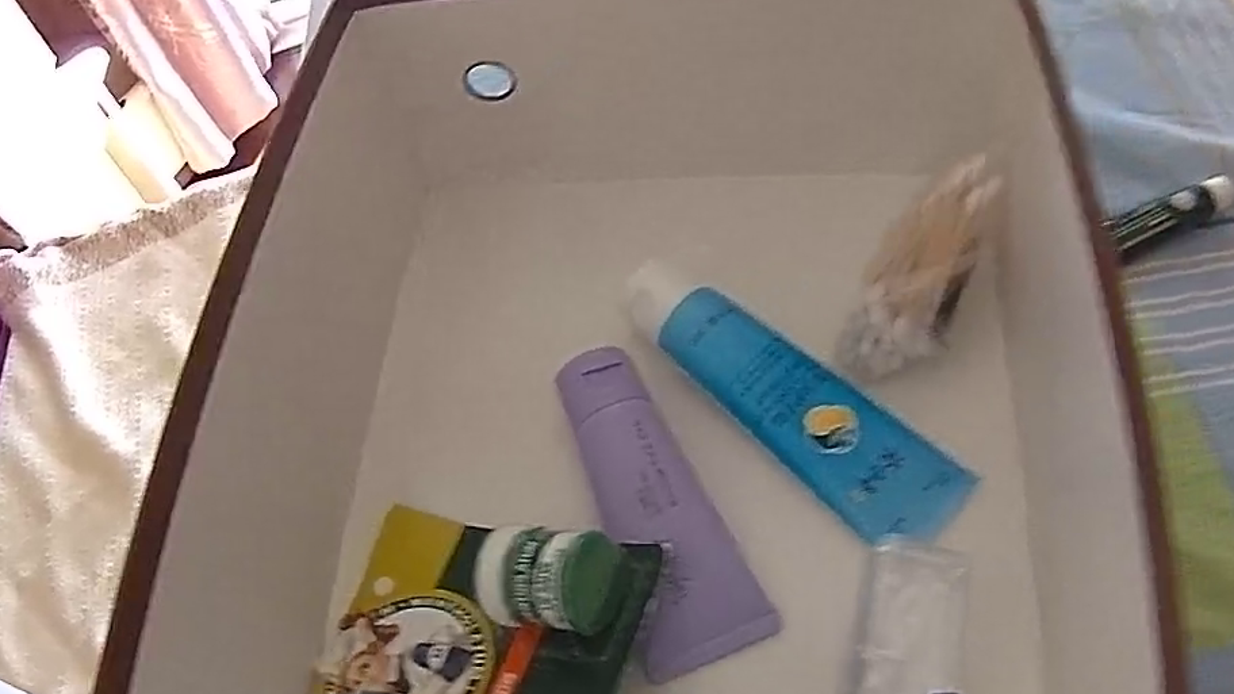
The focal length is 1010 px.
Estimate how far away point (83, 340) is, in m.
0.81
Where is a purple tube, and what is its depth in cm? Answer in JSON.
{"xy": [648, 490], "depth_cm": 33.2}
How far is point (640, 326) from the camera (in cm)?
36.9
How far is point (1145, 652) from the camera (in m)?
0.20
